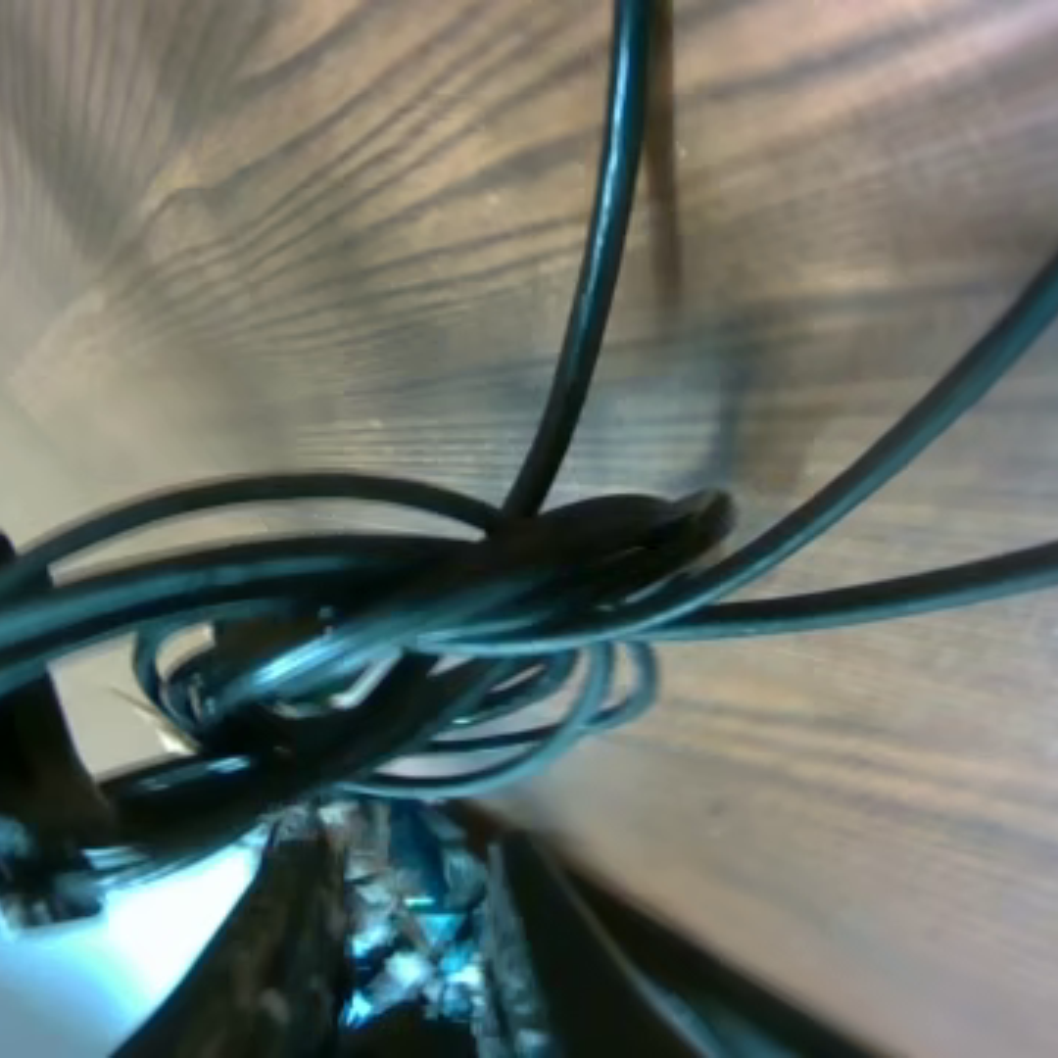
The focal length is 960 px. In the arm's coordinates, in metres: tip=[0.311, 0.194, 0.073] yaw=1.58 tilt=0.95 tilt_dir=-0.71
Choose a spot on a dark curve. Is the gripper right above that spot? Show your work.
Dark curve: pixel (448, 627)
Where the gripper would land: (872, 373)
Gap right in the image ≈ -0.020 m
Gap up in the image ≈ -0.015 m
Image right, in the arm's axes = (cos(yaw), sin(yaw)) = (cos(1.58), sin(1.58)) = (-0.009, 1.000)
Image up, in the arm's axes = (-sin(yaw), cos(yaw)) = (-1.000, -0.009)
Move = gap right × image right + gap up × image up = -0.020 × (-0.009, 1.000) + (-0.015) × (-1.000, -0.009) = (0.015, -0.020) m
New position = tip + move = (0.311, 0.194) + (0.015, -0.020) = (0.326, 0.174) m
Distance to move = √(0.015² + (-0.020)²) = 0.025 m
Lined up (within 0.02 m)? 0.025 ≥ 0.02, so no
